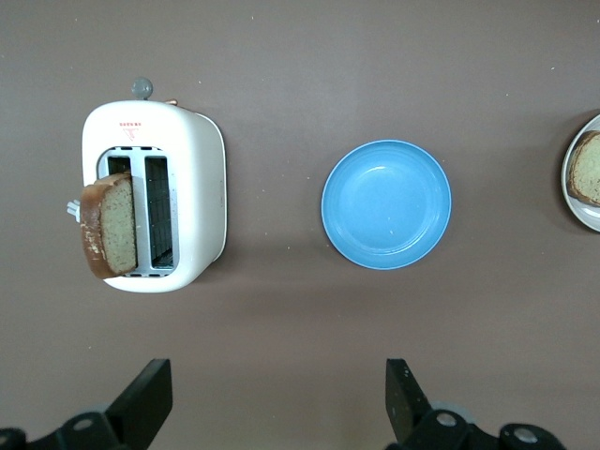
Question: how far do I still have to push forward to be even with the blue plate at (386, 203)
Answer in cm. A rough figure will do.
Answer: 41 cm or so.

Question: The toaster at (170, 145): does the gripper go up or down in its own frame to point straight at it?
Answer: To aim directly at the toaster at (170, 145), the end effector must shift, in its own frame, up.

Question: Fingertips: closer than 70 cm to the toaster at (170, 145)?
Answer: yes

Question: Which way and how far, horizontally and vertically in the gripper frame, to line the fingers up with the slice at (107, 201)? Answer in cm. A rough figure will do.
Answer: Aligning the claw with the slice at (107, 201) in the gripper's own frame takes 19 cm to the left and 7 cm up.

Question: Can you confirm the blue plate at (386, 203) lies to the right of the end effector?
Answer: yes

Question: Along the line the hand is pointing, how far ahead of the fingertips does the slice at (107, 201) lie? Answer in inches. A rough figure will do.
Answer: Estimated 8 in.

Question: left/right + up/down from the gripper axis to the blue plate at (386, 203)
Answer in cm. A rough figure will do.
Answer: Go 14 cm to the right and 7 cm up.

